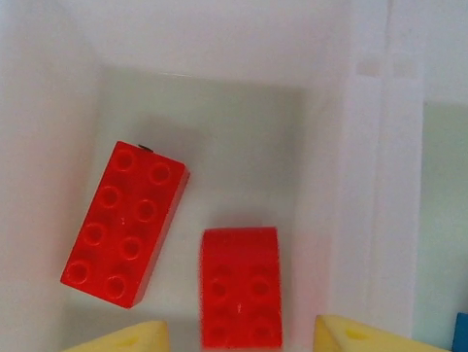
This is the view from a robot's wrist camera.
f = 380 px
Prompt: Could the fingertips reach the short red brick at (x=240, y=286) by traveling at most 3.4cm in a straight line? Reply YES or NO.
Response: NO

Prompt: If the short red brick at (x=240, y=286) were slid to the long red brick at (x=125, y=222), which way would it move in the image, down or up?
Response: up

Prompt: Which direction, right or left, takes the gripper closer to the long red brick at (x=125, y=222)?
Response: left

